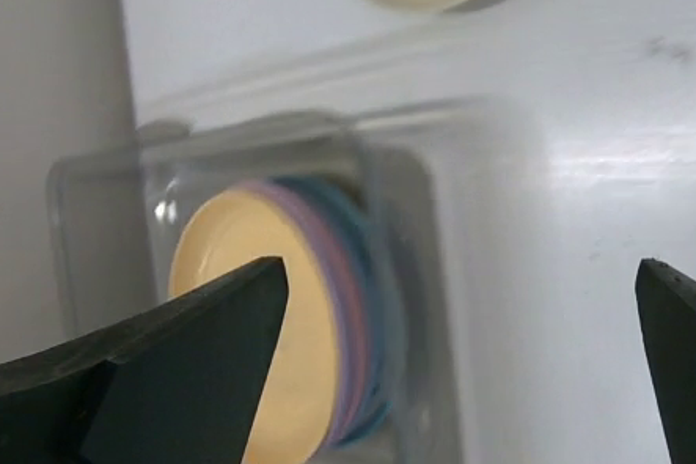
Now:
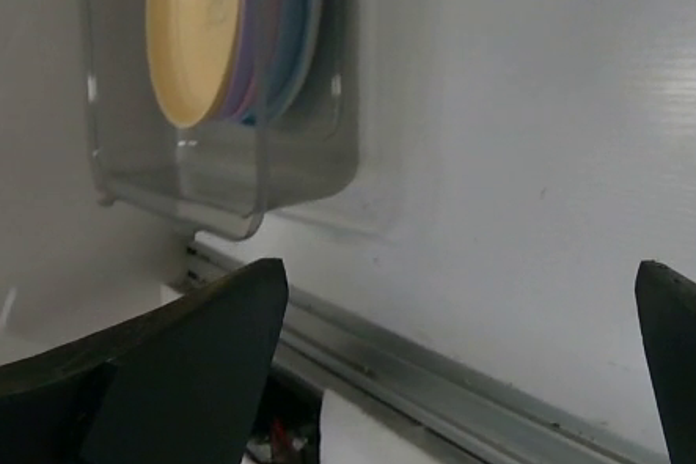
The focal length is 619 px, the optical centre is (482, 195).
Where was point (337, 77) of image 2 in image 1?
[426, 410]
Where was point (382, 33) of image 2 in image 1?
[480, 384]
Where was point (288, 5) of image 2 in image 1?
[376, 364]
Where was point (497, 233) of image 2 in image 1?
out of view
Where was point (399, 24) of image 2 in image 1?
[504, 381]
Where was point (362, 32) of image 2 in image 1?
[451, 375]
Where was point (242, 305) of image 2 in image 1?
on the gripper
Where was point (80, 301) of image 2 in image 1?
out of view
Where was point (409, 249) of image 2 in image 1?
out of view
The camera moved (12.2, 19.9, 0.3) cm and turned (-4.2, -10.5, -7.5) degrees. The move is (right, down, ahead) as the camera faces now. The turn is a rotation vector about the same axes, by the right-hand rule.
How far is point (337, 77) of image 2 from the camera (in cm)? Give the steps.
Same point in image 1: (426, 410)
Lens distortion: small
Corrected for the turn = (426, 410) rotated by (4.2, 10.5, 7.5) degrees = (515, 358)
Parallax in y = 358 - 77 = 281 px
Pixels from centre = 358 - 195 = 163 px
Depth = (focal length * move down - pixels from centre * move ahead) / parallax = (619 * 19.9 - 163 * 0.3) / 281 = (12318.1 - 48.9) / 281 = 12269.2 / 281 = 43.7 cm
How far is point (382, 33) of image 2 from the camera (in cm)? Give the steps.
Same point in image 1: (480, 384)
Lens distortion: small
Corrected for the turn = (480, 384) rotated by (4.2, 10.5, 7.5) degrees = (572, 343)
Parallax in y = 343 - 33 = 310 px
Pixels from centre = 343 - 195 = 148 px
Depth = (focal length * move down - pixels from centre * move ahead) / parallax = (619 * 19.9 - 148 * 0.3) / 310 = (12318.1 - 44.4) / 310 = 12273.7 / 310 = 39.6 cm
